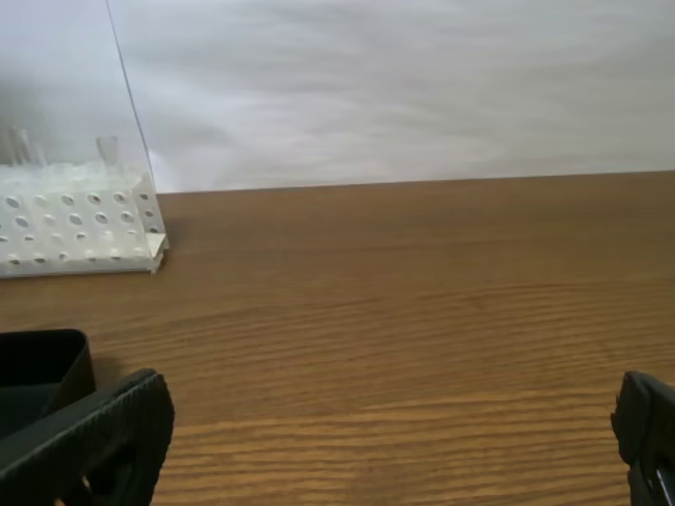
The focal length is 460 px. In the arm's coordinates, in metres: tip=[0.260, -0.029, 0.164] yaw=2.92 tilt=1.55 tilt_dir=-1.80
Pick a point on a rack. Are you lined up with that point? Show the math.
Rack: pixel (48, 224)
Going straight down, the gripper lands: below the image
Offset right in the image: about -0.307 m
Offset up in the image: about 0.291 m
Image right, in the arm's axes = (cos(yaw), sin(yaw)) = (cos(2.92), sin(2.92)) = (-0.976, 0.220)
Image up, in the arm's axes = (-sin(yaw), cos(yaw)) = (-0.220, -0.976)
Move = offset right * image right + offset up * image up = -0.307 * (-0.976, 0.220) + 0.291 * (-0.220, -0.976) = (0.236, -0.352) m
New position = tip + move = (0.260, -0.029) + (0.236, -0.352) = (0.496, -0.381) m
Length of the move = sqrt(0.236^2 + (-0.352)^2) = 0.424 m
Lined up (within 0.02 m)? 0.424 >= 0.02, so no
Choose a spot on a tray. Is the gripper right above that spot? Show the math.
Tray: pixel (7, 373)
Going straight down, the gripper lands: below the image
Offset right in the image: about -0.266 m
Offset up in the image: about 0.160 m
Image right, in the arm's axes = (cos(yaw), sin(yaw)) = (cos(2.92), sin(2.92)) = (-0.976, 0.220)
Image up, in the arm's axes = (-sin(yaw), cos(yaw)) = (-0.220, -0.976)
Move = offset right * image right + offset up * image up = -0.266 * (-0.976, 0.220) + 0.160 * (-0.220, -0.976) = (0.224, -0.215) m
New position = tip + move = (0.260, -0.029) + (0.224, -0.215) = (0.484, -0.244) m
Length of the move = sqrt(0.224^2 + (-0.215)^2) = 0.310 m
Lined up (within 0.02 m)? 0.310 >= 0.02, so no
